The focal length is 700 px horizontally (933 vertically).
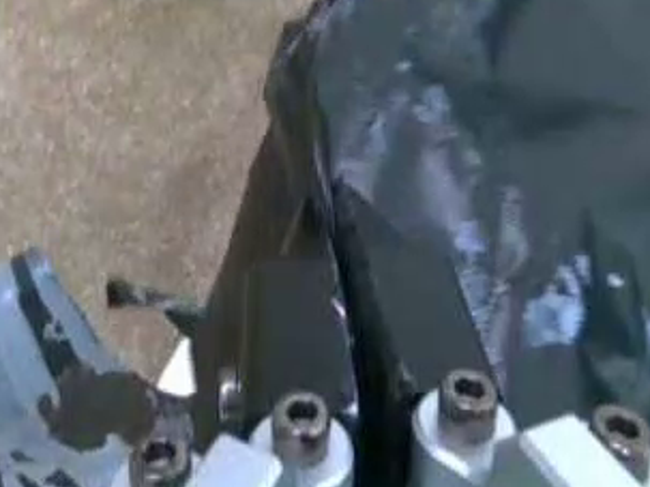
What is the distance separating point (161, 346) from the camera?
1.315 ft

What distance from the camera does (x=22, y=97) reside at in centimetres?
36.3

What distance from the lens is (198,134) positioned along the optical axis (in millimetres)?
424

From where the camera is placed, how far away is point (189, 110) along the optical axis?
0.421 m

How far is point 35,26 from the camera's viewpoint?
0.370m

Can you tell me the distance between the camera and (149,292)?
0.397 m

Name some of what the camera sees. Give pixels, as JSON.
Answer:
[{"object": "garbage bag", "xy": [588, 136]}]
